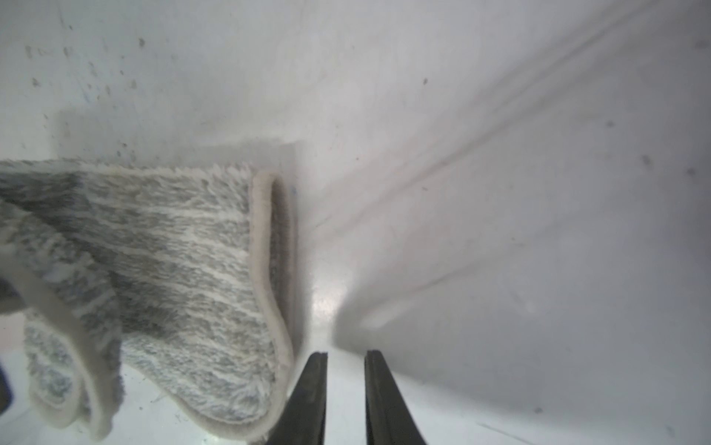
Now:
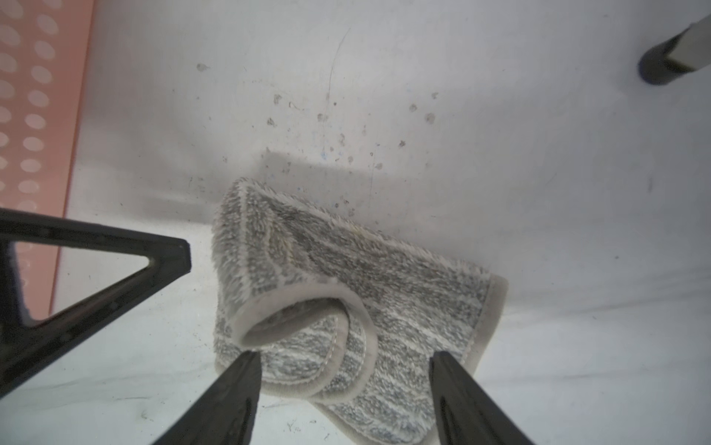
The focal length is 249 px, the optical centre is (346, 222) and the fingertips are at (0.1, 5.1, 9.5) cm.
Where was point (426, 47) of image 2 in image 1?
out of view
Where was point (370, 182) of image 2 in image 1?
[133, 109]
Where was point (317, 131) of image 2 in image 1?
[70, 70]
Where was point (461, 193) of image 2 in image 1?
[218, 77]
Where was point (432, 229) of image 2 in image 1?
[208, 141]
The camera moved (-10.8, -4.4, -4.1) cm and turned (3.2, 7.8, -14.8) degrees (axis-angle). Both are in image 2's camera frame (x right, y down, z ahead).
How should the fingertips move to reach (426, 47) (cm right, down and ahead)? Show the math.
Match in image 1: out of view, so can't triangulate
Estimated depth ≈ 12.9 cm
Right of the camera ≈ 4.1 cm
Down from the camera ≈ -8.5 cm
Offset = (right, down, depth) − fingertips = (4.1, -8.5, 12.9) − (0.1, 5.1, 9.5) = (4.0, -13.6, 3.4) cm
Between the fingers? no
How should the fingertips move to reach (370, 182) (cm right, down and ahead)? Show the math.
Match in image 1: (133, 109)
Lens distortion: small
Corrected for the turn = (133, 109) rotated by (-3.2, -7.8, 14.8) degrees = (115, 53)
Disparity in x = 115 − 370 = -255 px
Pixels from centre = 115 − 346 = -231 px
Depth = (focal length × move right − pixels from centre × move ahead) / disparity = (249 × (-10.8) − (-231) × (-4.1)) / (-255) = (-2689.2 − 947.1) / (-255) = -3636.3 / (-255) = 14.3 cm
Right of the camera ≈ 1.3 cm
Down from the camera ≈ -2.1 cm
Offset = (right, down, depth) − fingertips = (1.3, -2.1, 14.3) − (0.1, 5.1, 9.5) = (1.2, -7.2, 4.8) cm
Between the fingers? no
